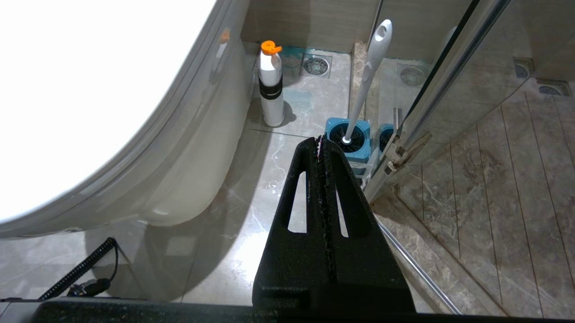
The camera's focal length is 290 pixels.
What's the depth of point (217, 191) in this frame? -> 75.3 cm
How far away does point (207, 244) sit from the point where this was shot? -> 69.3 cm
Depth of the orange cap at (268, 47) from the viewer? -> 61.2 cm
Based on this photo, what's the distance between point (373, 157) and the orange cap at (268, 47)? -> 32.0 cm
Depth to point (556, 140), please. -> 77.7 cm
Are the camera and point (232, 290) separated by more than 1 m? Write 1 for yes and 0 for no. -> 0
